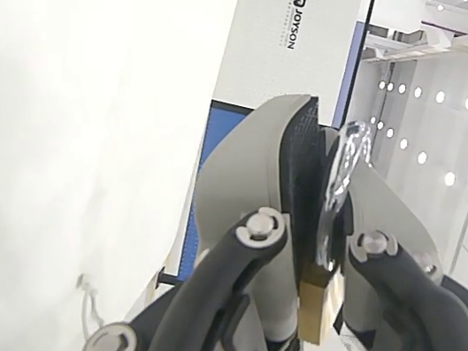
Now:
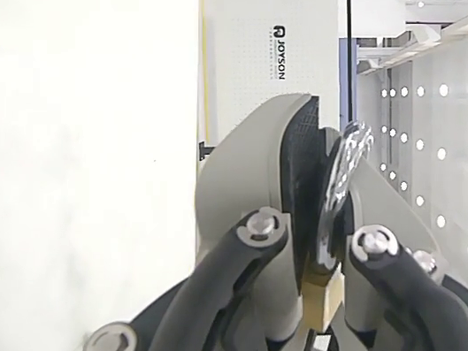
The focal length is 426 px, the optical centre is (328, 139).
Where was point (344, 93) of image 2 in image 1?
[348, 78]
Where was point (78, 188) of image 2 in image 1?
[106, 137]
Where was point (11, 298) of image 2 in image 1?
[28, 239]
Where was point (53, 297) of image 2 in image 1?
[62, 241]
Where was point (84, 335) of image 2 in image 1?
[77, 279]
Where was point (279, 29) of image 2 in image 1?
out of view
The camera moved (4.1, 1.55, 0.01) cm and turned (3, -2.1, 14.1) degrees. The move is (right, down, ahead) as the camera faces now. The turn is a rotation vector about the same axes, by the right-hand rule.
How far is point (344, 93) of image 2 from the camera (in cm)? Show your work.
Match in image 1: (348, 78)
Lens distortion: small
Corrected for the turn = (348, 78) rotated by (-3, 2.1, -14.1) degrees = (351, 95)
Shift in x = 351 - 344 = 7 px, too small to triangulate
Depth ≈ 315.3 cm
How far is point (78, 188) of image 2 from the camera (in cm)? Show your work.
Match in image 1: (106, 137)
Lens distortion: too large to triangulate
Depth ≈ 30.5 cm
